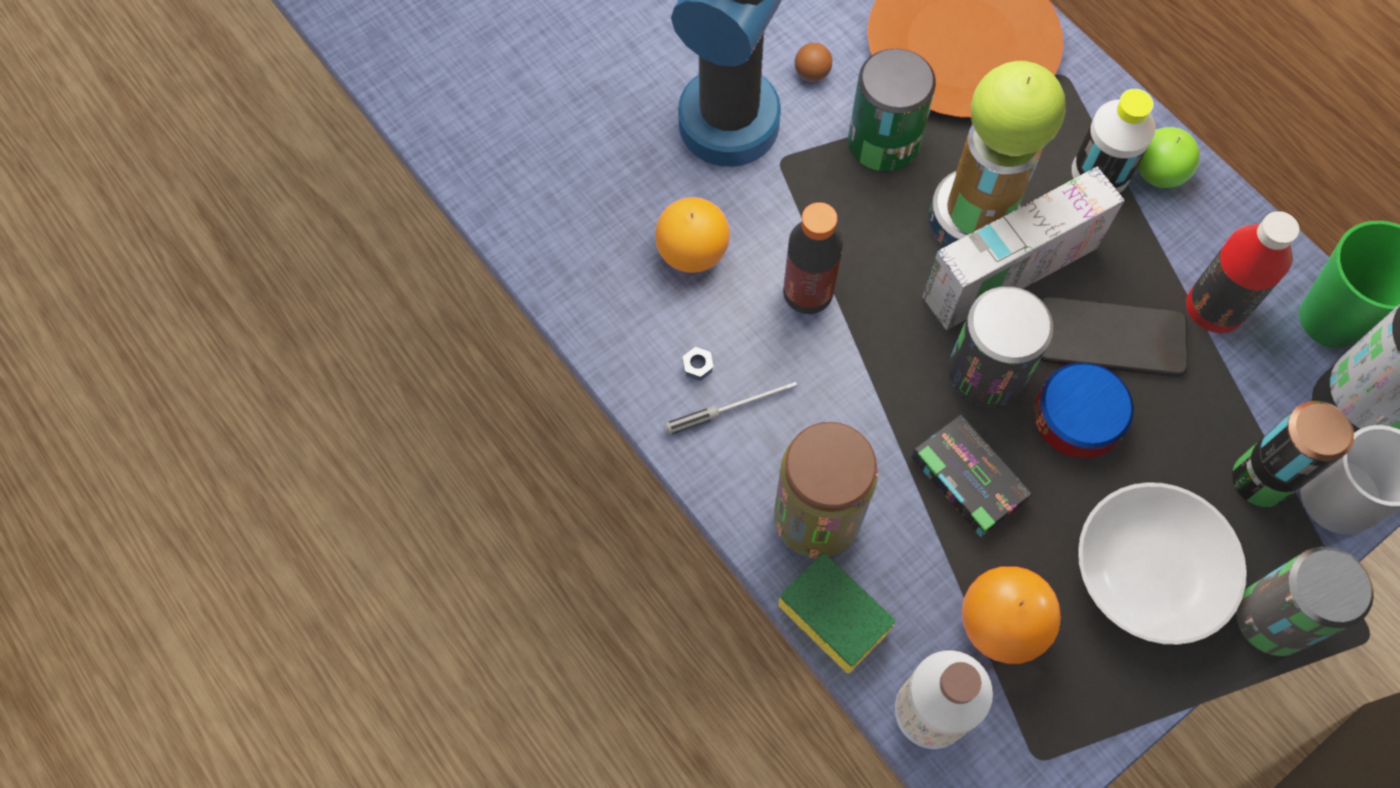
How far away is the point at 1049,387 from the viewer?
1186 millimetres

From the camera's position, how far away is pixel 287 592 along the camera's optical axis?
1.82 meters

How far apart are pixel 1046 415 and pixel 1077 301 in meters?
0.14

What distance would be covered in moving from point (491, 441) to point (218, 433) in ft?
1.33

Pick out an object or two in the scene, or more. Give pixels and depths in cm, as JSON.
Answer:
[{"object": "sponge", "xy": [836, 612], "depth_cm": 110.8}, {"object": "phone", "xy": [1117, 336], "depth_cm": 123.5}]

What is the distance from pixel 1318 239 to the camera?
5.457ft

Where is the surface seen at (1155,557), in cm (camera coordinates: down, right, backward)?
(14.6, 40.7, -115.6)

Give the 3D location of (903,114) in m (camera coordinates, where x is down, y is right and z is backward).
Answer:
(-0.264, 0.192, -1.220)

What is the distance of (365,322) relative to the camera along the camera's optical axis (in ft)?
6.50

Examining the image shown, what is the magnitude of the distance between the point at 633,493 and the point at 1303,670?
95.6 centimetres

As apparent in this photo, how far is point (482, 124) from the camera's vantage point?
1342 mm

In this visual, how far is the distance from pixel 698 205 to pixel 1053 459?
0.41m

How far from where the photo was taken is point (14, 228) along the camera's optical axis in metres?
2.05

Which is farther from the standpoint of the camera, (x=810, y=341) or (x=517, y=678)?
(x=517, y=678)

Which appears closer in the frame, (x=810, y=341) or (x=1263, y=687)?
(x=810, y=341)

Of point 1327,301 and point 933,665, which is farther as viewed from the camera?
point 1327,301

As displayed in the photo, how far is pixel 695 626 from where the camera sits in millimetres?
1798

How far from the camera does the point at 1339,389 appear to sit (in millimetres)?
1163
